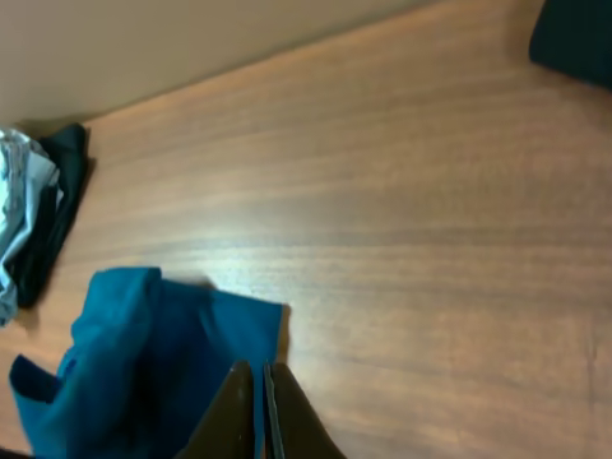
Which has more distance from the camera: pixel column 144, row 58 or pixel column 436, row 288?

Pixel column 144, row 58.

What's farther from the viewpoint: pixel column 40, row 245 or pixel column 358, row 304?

Pixel column 40, row 245.

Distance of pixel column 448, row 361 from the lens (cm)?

31.8 centimetres.

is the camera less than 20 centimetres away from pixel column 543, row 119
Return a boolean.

False

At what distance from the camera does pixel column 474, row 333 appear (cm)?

31.5 centimetres.

